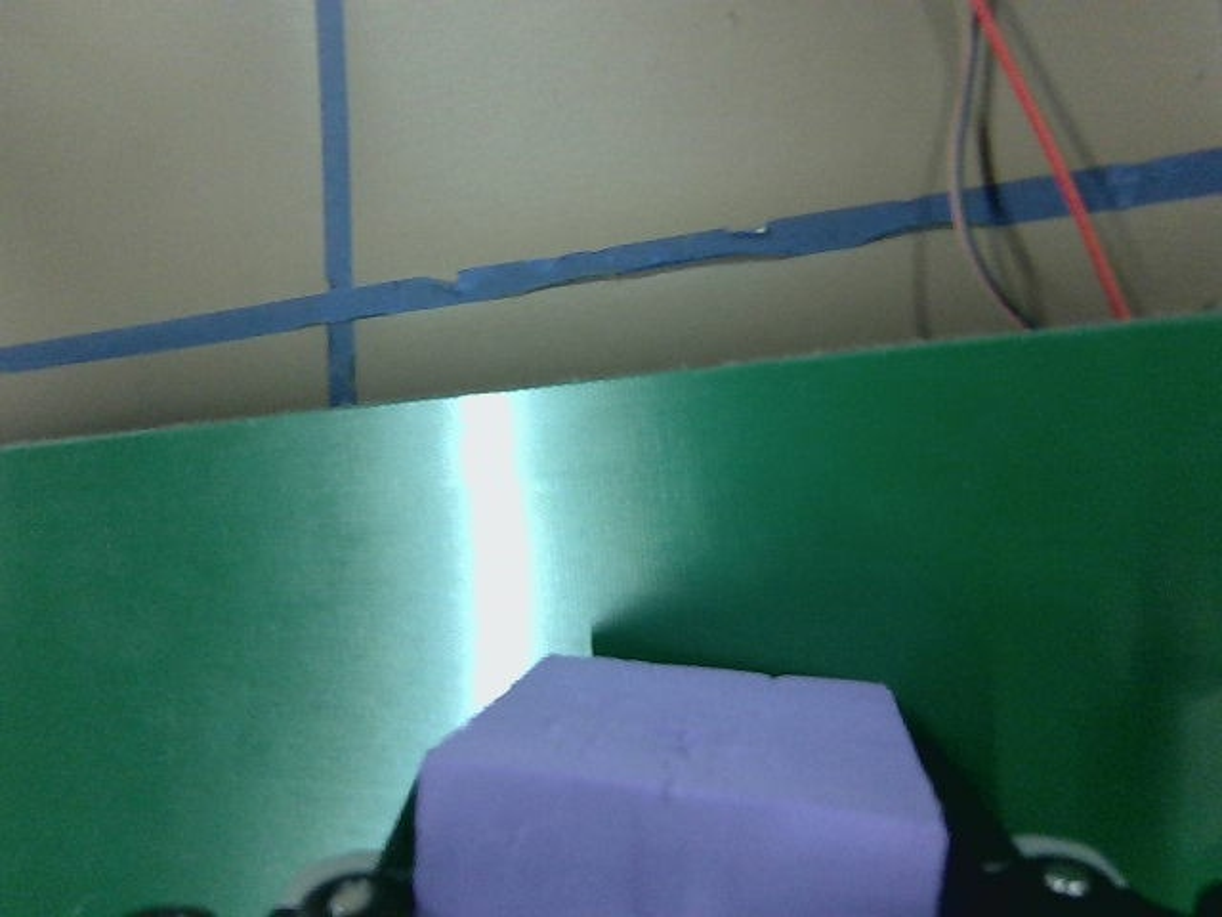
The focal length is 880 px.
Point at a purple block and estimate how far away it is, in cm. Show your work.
Location: (621, 788)
Endpoints: (419, 787), (930, 787)
Apparent size = 930 - 419 = 511 px
Actual size ≈ 6.5 cm
Depth = focal length × actual size / apparent size = 880 × 6.5 / 511 = 11.2 cm
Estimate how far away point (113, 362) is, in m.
0.306
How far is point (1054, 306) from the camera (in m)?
0.200
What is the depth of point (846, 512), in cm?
15.2
